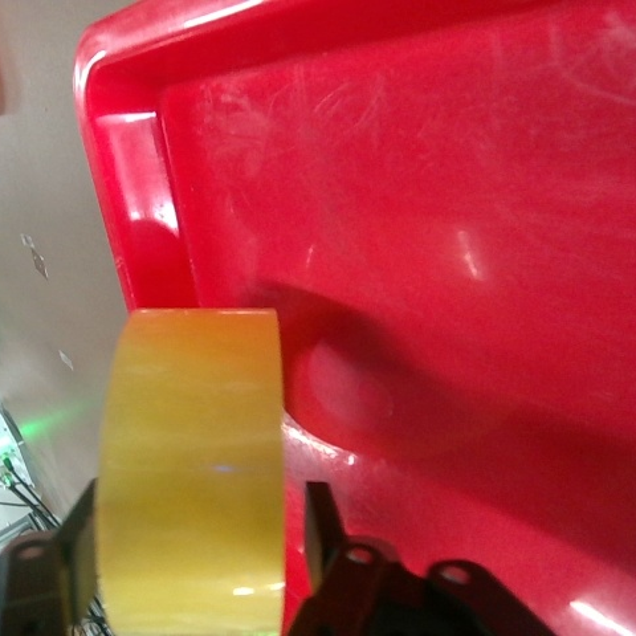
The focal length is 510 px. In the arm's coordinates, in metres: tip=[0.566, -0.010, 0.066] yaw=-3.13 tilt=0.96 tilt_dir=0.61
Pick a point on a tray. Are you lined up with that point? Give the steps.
Tray: at (425, 179)
Going straight down, the gripper lands at: (349, 407)
Offset right in the picture ≈ 0.014 m
Offset up in the picture ≈ 0.095 m
Picture right, in the arm's axes = (cos(yaw), sin(yaw)) = (cos(-3.13), sin(-3.13)) = (-1.000, -0.012)
Picture up, in the arm's axes = (-sin(yaw), cos(yaw)) = (0.012, -1.000)
Move = offset right × picture right + offset up × picture up = 0.014 × (-1.000, -0.012) + 0.095 × (0.012, -1.000) = (-0.013, -0.095) m
Target = tip + move = (0.566, -0.010) + (-0.013, -0.095) = (0.553, -0.105) m
Distance to move = √((-0.013)² + (-0.095)²) = 0.096 m
Lined up (within 0.02 m)? 0.096 ≥ 0.02, so no
